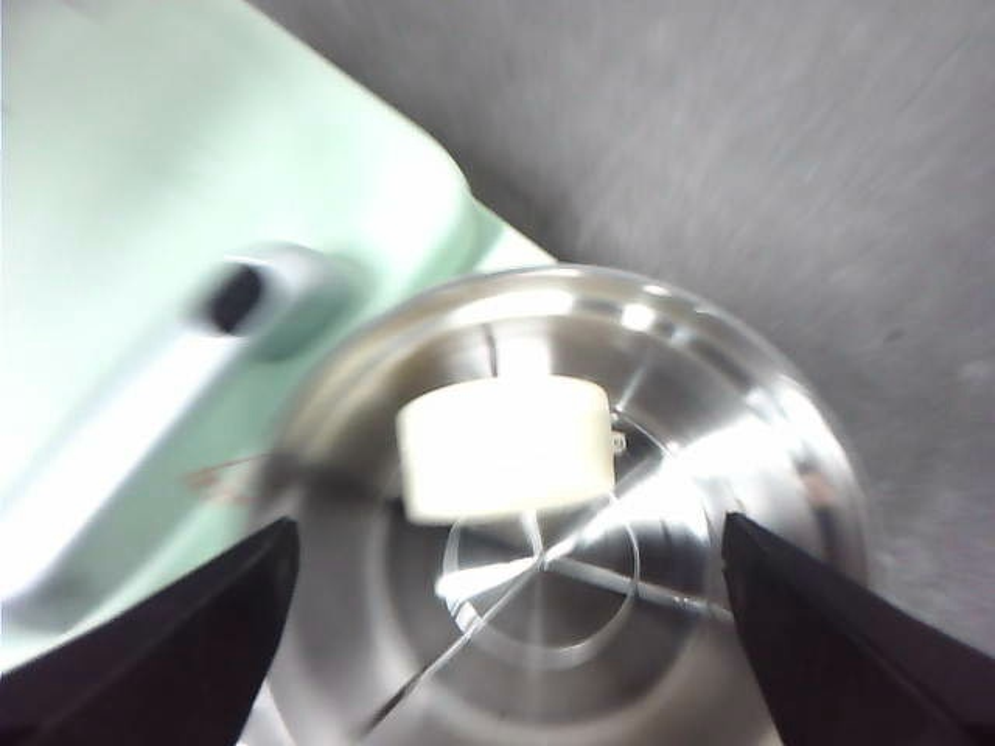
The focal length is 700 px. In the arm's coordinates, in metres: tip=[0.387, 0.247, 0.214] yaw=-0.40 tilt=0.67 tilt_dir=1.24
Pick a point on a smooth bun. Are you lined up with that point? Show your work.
Smooth bun: at (501, 445)
Where the gripper would land if lowered straight down: (528, 560)
Error right in the image ≈ -0.006 m
Error up in the image ≈ 0.027 m
Image right, in the arm's axes = (cos(yaw), sin(yaw)) = (cos(-0.40), sin(-0.40)) = (0.921, -0.389)
Image up, in the arm's axes = (-sin(yaw), cos(yaw)) = (0.389, 0.921)
Move = error right * image right + error up * image up = -0.006 * (0.921, -0.389) + 0.027 * (0.389, 0.921) = (0.005, 0.027) m
Goal = tip + move = (0.387, 0.247) + (0.005, 0.027) = (0.392, 0.274) m
Distance to move = sqrt(0.005^2 + 0.027^2) = 0.027 m
Lined up (within 0.02 m)? 0.027 >= 0.02, so no
